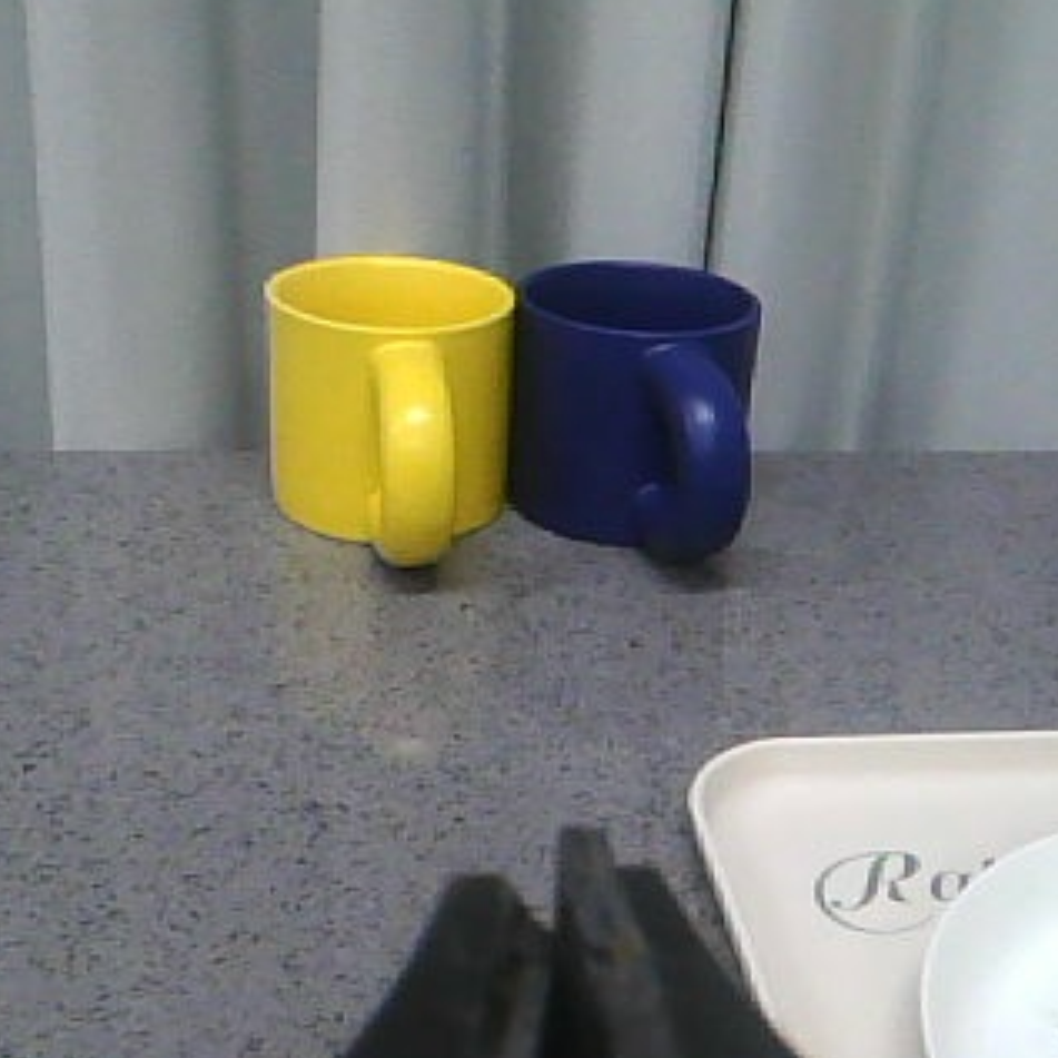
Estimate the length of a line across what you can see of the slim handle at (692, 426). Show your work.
True span ≈ 7.1 cm
Opposite edges: (692, 348), (692, 559)
Apparent span = 559 - 348 = 211 px
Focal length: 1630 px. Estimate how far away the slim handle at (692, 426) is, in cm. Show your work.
Distance = focal length * true span / apparent span = 1630 * 7.1 / 211 = 54.8 cm
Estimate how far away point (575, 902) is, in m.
0.114
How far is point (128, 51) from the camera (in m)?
0.581
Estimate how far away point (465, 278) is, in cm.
60.9
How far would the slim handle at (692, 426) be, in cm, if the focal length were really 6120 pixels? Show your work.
Distance = focal length * true span / apparent span = 6120 * 7.1 / 211 = 205.9 cm
